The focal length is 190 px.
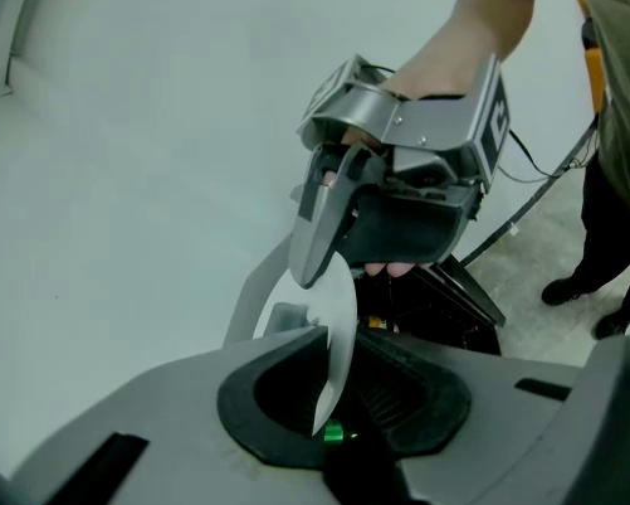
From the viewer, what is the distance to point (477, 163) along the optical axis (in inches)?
2.76

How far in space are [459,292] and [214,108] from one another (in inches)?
30.95

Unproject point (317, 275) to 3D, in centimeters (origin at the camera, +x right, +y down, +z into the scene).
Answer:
(0.2, 1.6, 13.2)

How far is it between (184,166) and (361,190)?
0.64 m

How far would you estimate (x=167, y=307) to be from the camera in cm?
39.3

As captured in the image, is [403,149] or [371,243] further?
[371,243]

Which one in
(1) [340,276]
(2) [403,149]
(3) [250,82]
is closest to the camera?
(2) [403,149]

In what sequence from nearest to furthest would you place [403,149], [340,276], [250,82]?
[403,149]
[340,276]
[250,82]

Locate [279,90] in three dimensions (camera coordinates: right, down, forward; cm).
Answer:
(-10.1, -41.7, 39.4)

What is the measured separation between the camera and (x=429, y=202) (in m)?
0.11

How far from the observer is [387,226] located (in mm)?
133

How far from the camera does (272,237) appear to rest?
2.283 ft

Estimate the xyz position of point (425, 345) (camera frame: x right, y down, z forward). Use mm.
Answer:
(49, 43, 73)

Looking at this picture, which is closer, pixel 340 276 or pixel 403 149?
pixel 403 149

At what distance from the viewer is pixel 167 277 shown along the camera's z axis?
16.92 inches

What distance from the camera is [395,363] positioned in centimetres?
6.8

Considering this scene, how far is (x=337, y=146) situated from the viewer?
4.73 inches

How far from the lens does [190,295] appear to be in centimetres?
44.6

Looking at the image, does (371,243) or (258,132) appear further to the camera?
(258,132)

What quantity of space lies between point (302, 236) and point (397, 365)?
9.6 centimetres

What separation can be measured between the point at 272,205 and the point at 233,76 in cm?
40.1

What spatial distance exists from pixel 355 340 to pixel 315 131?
13.8 centimetres

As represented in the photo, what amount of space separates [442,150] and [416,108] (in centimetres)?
3.2
